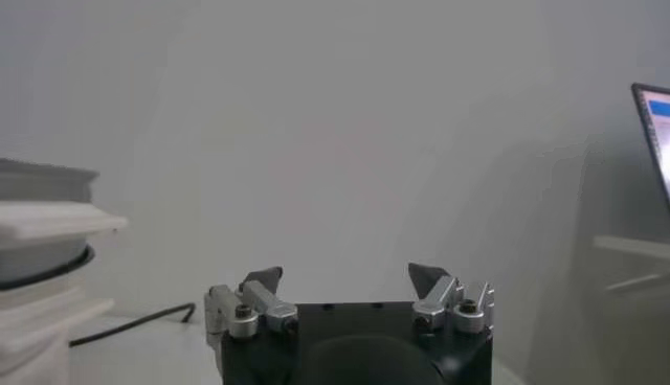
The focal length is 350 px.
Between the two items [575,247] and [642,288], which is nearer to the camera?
[642,288]

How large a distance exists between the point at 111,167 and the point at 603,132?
84.1 cm

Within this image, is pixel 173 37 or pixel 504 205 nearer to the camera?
pixel 173 37

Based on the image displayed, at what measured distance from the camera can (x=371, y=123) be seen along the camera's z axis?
1.846ft

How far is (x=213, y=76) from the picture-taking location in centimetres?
52.5

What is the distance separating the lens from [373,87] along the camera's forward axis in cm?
55.9

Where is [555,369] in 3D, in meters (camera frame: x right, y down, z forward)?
(0.409, 0.321, 0.640)

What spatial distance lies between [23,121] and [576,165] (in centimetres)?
90.2

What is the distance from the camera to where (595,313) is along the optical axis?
2.116 ft

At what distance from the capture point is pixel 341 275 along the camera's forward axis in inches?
22.55

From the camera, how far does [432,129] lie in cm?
57.8

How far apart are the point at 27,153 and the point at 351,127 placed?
48.2 cm

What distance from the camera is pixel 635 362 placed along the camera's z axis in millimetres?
661

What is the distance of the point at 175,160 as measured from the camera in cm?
52.6

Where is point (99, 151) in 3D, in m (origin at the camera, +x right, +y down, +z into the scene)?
(-0.355, -0.071, 0.512)

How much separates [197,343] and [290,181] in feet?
0.88

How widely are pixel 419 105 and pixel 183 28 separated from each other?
0.38 metres

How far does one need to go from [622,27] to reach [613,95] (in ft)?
0.39

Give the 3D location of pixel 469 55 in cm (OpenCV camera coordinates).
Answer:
(22.2, -24.0, 57.7)

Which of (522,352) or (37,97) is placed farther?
(522,352)

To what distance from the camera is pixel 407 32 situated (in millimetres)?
560
